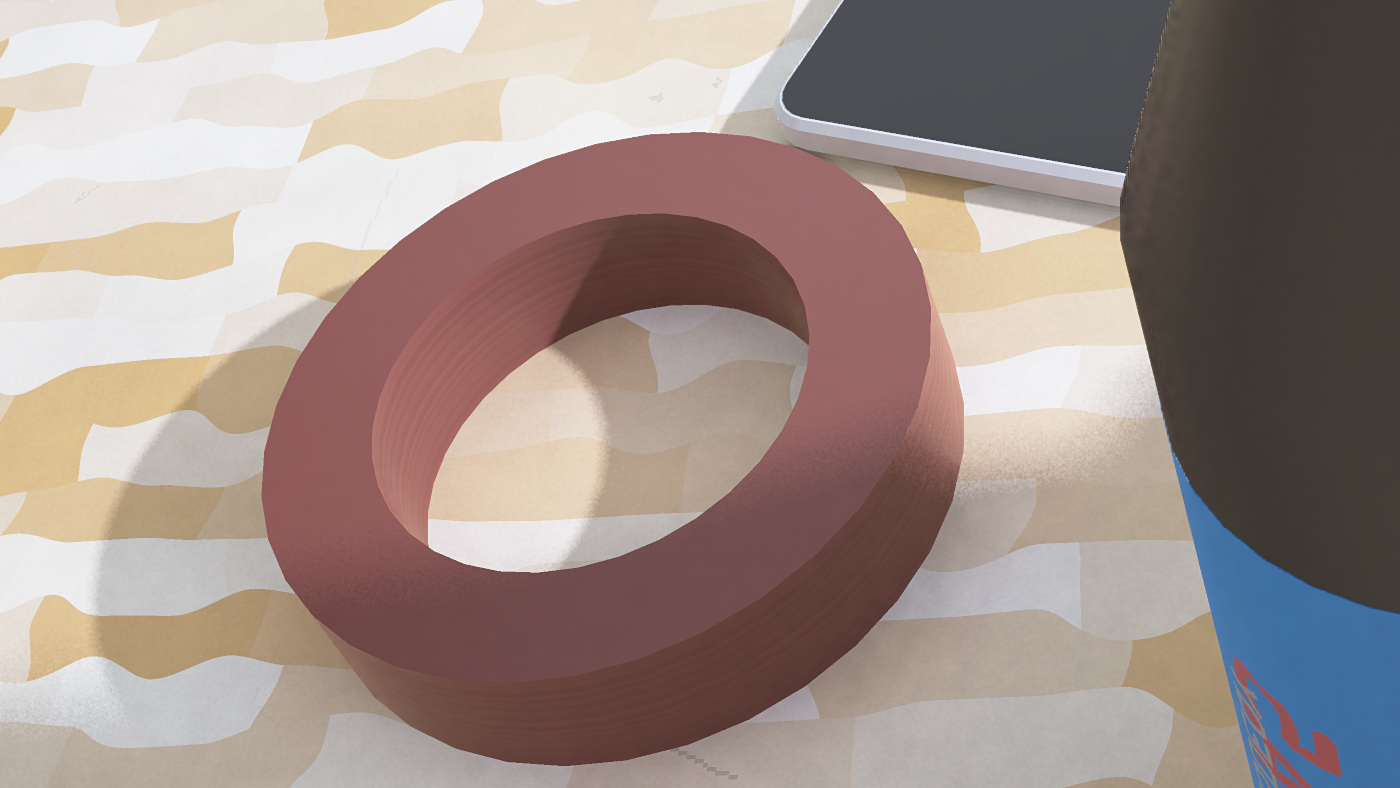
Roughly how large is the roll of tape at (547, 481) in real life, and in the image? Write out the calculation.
Actual span ≈ 11.2 cm
Opposite edges: (293, 590), (938, 314)
Span in the image = √((938 - 293)² + (590 - 314)²) = 702 px
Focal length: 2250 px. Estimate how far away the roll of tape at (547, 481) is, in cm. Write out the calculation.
Distance from the camera = focal length · actual span / span in the image = 2250 · 11.2 / 702 = 35.9 cm
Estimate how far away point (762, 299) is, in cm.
39.5
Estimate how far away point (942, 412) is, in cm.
35.6
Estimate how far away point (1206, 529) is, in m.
0.208
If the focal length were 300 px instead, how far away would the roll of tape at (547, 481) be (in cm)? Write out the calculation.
Distance from the camera = focal length · actual span / span in the image = 300 · 11.2 / 702 = 4.8 cm
